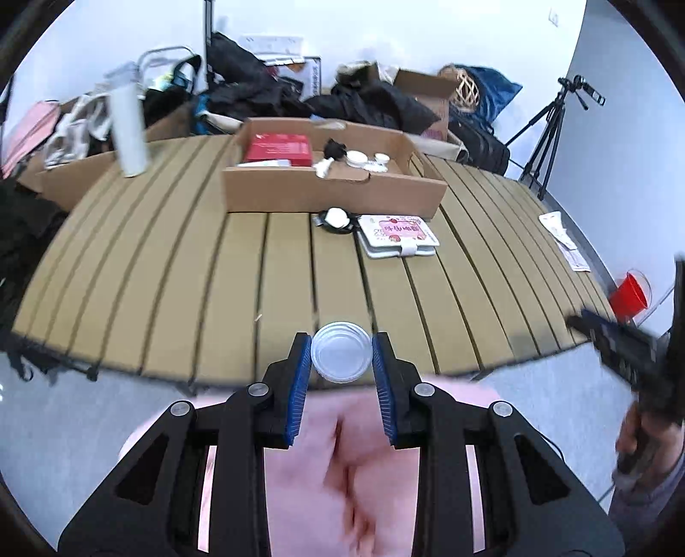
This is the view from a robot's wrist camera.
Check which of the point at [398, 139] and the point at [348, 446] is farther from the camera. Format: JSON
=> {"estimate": "point at [398, 139]"}
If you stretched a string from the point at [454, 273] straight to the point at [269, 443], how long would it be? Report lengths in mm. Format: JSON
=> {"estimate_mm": 330}
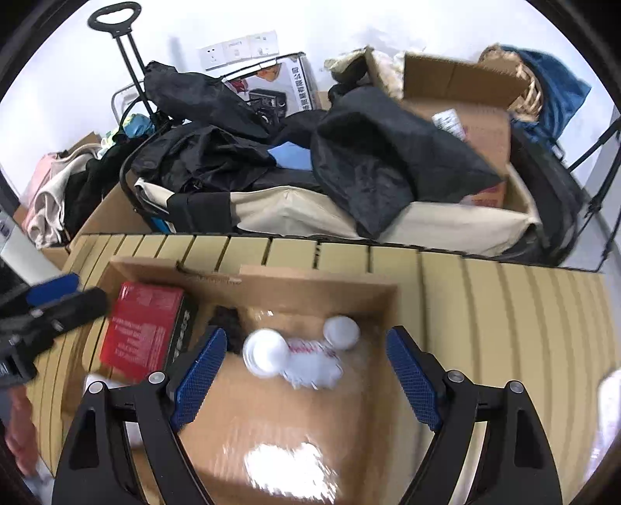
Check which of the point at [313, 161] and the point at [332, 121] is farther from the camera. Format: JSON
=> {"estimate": "point at [313, 161]"}
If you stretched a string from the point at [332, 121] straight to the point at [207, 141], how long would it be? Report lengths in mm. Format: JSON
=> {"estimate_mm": 230}
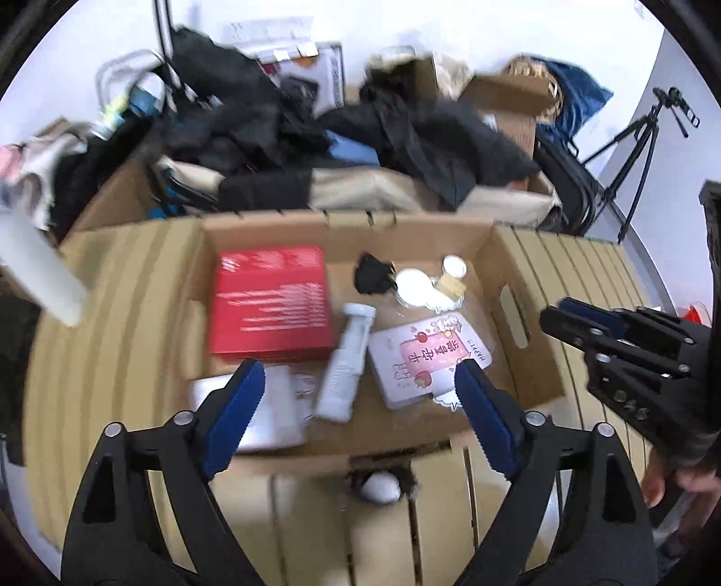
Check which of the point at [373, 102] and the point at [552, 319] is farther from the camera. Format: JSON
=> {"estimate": "point at [373, 102]"}
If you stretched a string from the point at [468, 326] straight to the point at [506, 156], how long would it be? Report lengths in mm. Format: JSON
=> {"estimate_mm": 253}
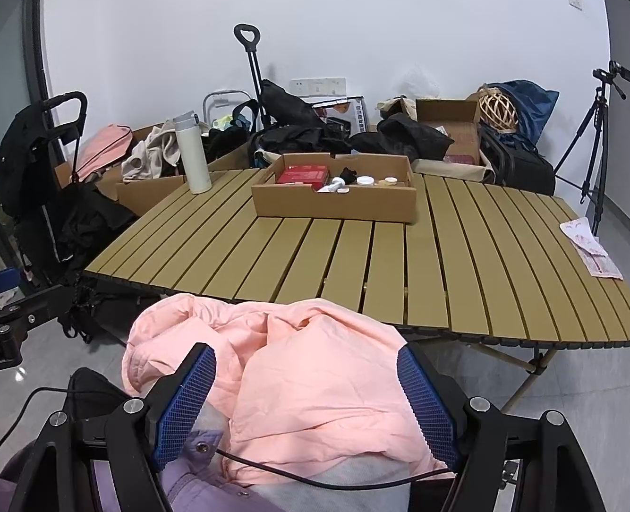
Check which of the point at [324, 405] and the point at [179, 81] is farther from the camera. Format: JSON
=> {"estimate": "point at [179, 81]"}
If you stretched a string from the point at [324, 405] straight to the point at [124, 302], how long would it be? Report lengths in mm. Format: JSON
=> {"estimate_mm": 1005}
